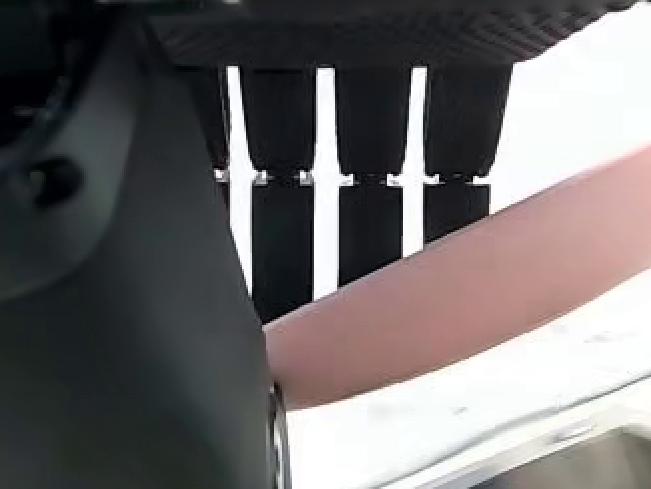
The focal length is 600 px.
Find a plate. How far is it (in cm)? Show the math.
Pixel: (535, 255)
Edge pixels: (505, 209), (556, 315)
Apparent size = sqrt((556 - 505)^2 + (315 - 209)^2) = 118 px
True size ≈ 1.9 cm
Depth = focal length * true size / apparent size = 600 * 1.9 / 118 = 9.7 cm
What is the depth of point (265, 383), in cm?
7.4
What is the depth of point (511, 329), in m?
0.10
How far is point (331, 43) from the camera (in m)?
0.08
